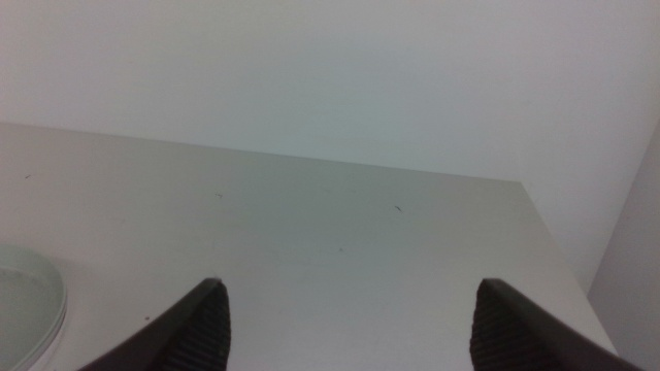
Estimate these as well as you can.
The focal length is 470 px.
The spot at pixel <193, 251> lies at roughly 44.2 cm from the camera.
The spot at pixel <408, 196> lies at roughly 57.6 cm from the camera.
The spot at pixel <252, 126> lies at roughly 65.7 cm from the camera.
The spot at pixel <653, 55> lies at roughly 56.0 cm from the camera.
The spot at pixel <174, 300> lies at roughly 38.3 cm from the camera.
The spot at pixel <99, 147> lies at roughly 62.0 cm from the camera.
